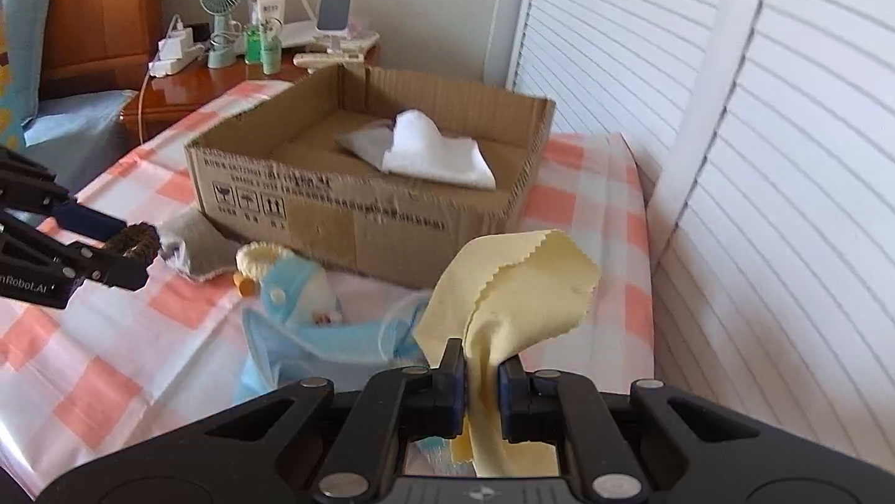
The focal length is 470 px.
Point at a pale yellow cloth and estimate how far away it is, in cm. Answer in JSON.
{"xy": [509, 293], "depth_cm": 13.0}
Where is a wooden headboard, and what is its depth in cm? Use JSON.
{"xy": [112, 17], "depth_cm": 64.2}
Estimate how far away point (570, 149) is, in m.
0.519
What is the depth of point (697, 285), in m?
0.387
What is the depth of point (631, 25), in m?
0.547
